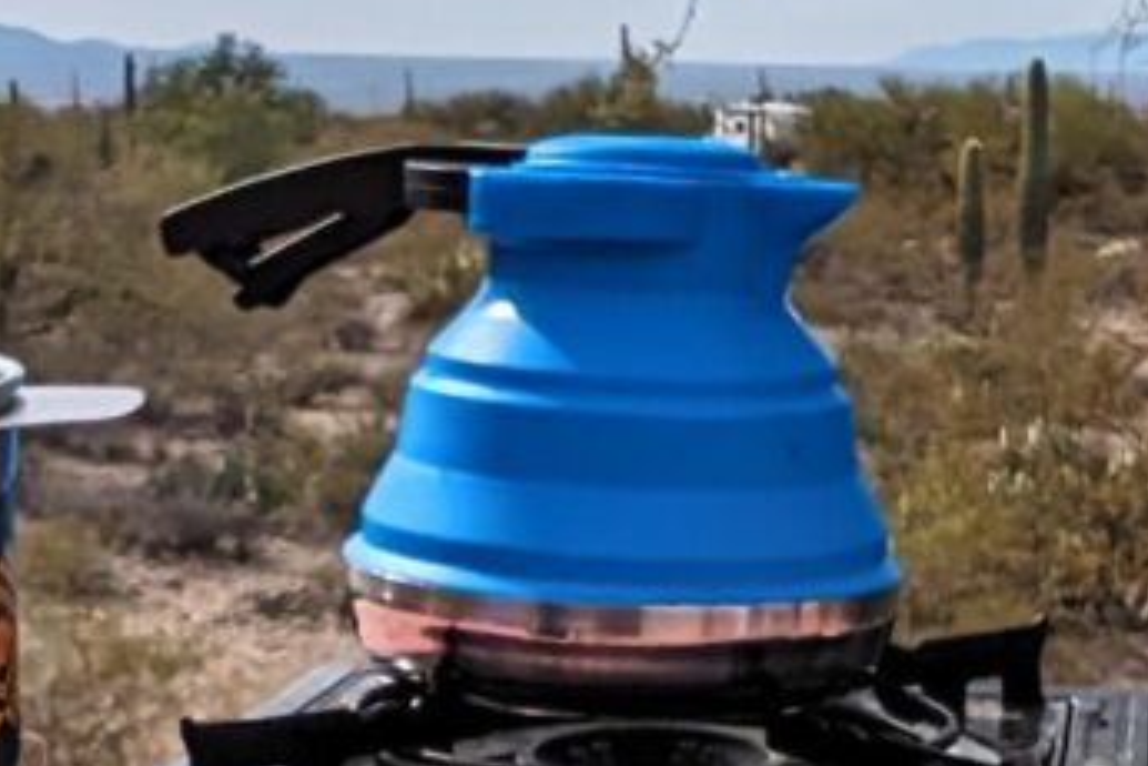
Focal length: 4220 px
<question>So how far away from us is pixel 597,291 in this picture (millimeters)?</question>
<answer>955 millimeters</answer>
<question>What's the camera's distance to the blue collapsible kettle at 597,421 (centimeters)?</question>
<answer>94.3 centimeters</answer>
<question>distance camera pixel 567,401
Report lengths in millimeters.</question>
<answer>948 millimeters</answer>
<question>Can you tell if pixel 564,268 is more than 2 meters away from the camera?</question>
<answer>no</answer>
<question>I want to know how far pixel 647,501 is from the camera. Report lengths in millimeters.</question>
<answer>939 millimeters</answer>
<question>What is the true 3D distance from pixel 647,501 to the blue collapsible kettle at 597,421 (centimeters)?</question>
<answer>2.1 centimeters</answer>
